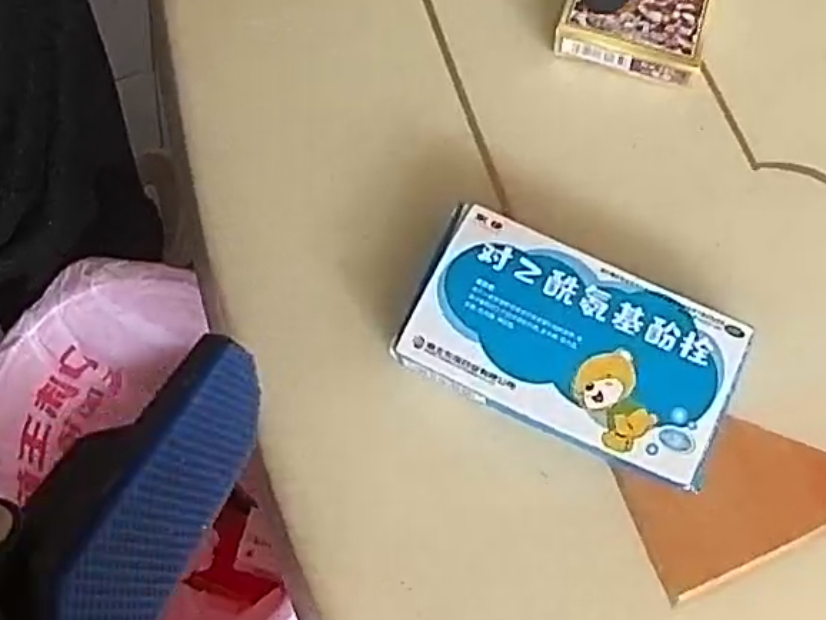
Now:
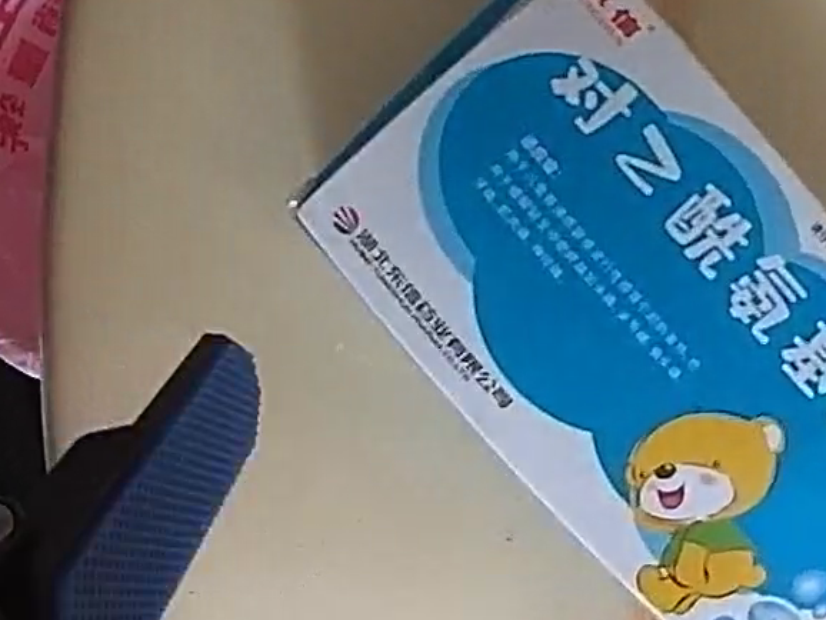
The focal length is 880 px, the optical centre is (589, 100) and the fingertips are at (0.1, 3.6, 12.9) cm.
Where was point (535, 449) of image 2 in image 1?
[533, 401]
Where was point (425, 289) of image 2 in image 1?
[462, 355]
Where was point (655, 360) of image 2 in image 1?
[563, 343]
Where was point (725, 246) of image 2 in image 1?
[570, 290]
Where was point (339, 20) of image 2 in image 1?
[371, 276]
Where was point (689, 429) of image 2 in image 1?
[590, 366]
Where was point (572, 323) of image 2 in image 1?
[526, 343]
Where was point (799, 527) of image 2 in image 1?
[658, 390]
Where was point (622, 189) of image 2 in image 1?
[521, 285]
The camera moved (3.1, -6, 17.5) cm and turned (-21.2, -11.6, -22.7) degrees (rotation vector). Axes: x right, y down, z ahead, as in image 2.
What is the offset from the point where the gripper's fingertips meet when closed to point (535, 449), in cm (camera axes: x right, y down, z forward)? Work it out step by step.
In image 1: (533, 401)
Lens distortion: large, but it has little effect on this depth
Corrected for the turn = (533, 401) rotated by (21.2, 11.6, 22.7) degrees = (664, 64)
Shift in y = 64 − 449 = -385 px
Pixels from centre = 64 − 100 = -36 px
Depth = (focal length × move down − pixels from centre × move ahead) / shift = (880 × (-6) − (-36) × 17.5) / (-385) = (-5280 − (-630)) / (-385) = -4650 / (-385) = 12.1 cm
Right of the camera ≈ -0.8 cm
Down from the camera ≈ 5.1 cm
From the fingertips = (right, down, depth) − fingertips = (-0.8, 5.1, 12.1) − (0.1, 3.6, 12.9) = (-0.9, 1.5, -0.8) cm
Between the fingers? maybe
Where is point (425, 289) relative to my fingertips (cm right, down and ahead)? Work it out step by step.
In image 1: (462, 355)
Lens distortion: small
Corrected for the turn = (462, 355) rotated by (21.2, 11.6, 22.7) degrees = (618, -3)
Shift in y = -3 − 289 = -292 px
Pixels from centre = -3 − 100 = -103 px
Depth = (focal length × move down − pixels from centre × move ahead) / shift = (880 × (-6) − (-103) × 17.5) / (-292) = (-5280 − (-1802.5)) / (-292) = -3477.5 / (-292) = 11.9 cm
Right of the camera = (x − centre x) × depth / focal length = (425 − 589) × 11.9 / 880 = -2.2 cm
Down from the camera = (y − centre y) × depth / focal length = (289 − 100) × 11.9 / 880 = 2.6 cm
From the fingertips = (right, down, depth) − fingertips = (-2.2, 2.6, 11.9) − (0.1, 3.6, 12.9) = (-2.3, -1.0, -1.0) cm
Between the fingers? maybe
